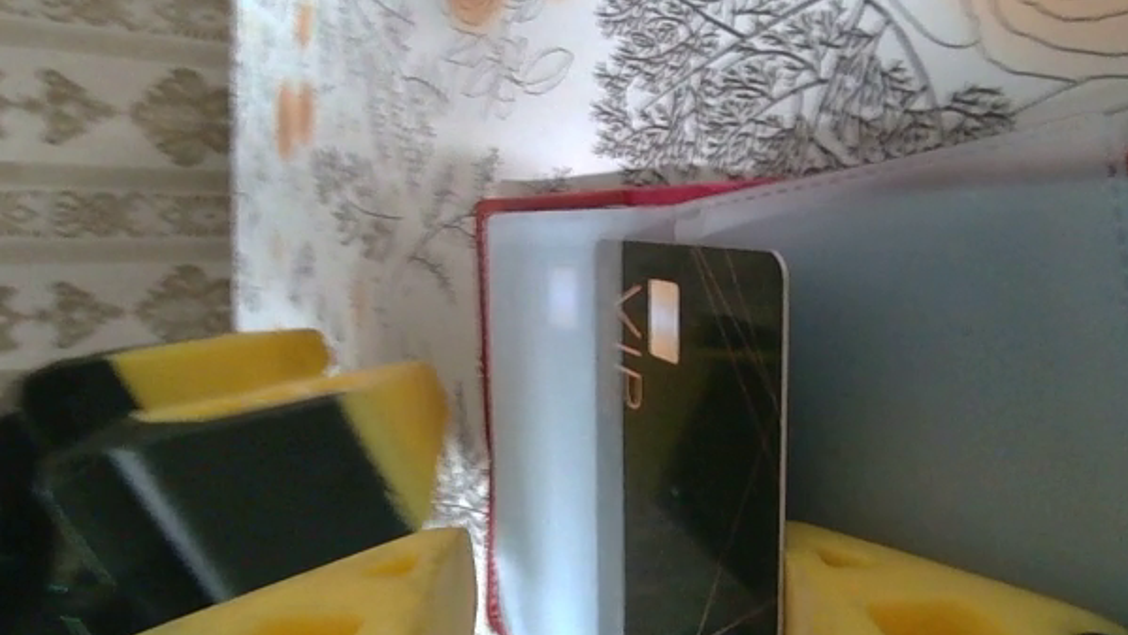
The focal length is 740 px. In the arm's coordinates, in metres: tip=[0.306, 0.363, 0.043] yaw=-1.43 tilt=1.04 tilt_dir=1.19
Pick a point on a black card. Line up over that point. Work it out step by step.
Black card: at (697, 451)
Where the gripper would land: (684, 540)
Gap right in the image ≈ 0.004 m
Gap up in the image ≈ 0.013 m
Image right, in the arm's axes = (cos(yaw), sin(yaw)) = (cos(-1.43), sin(-1.43)) = (0.140, -0.990)
Image up, in the arm's axes = (-sin(yaw), cos(yaw)) = (0.990, 0.140)
Move = gap right × image right + gap up × image up = 0.004 × (0.140, -0.990) + 0.013 × (0.990, 0.140) = (0.013, -0.002) m
Goal = tip + move = (0.306, 0.363) + (0.013, -0.002) = (0.319, 0.361) m
Distance to move = √(0.013² + (-0.002)²) = 0.013 m
Lined up before moving (within 0.02 m)? 0.013 < 0.02, so yes
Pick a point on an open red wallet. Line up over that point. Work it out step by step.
Open red wallet: at (496, 392)
Where the gripper would land: (684, 540)
Gap right in the image ≈ -0.078 m
Gap up in the image ≈ 0.010 m
Image right, in the arm's axes = (cos(yaw), sin(yaw)) = (cos(-1.43), sin(-1.43)) = (0.140, -0.990)
Image up, in the arm's axes = (-sin(yaw), cos(yaw)) = (0.990, 0.140)
Move = gap right × image right + gap up × image up = -0.078 × (0.140, -0.990) + 0.010 × (0.990, 0.140) = (-0.001, 0.079) m
Goal = tip + move = (0.306, 0.363) + (-0.001, 0.079) = (0.305, 0.442) m
Distance to move = √((-0.001)² + 0.079²) = 0.079 m
Lined up before moving (within 0.02 m)? 0.079 ≥ 0.02, so no
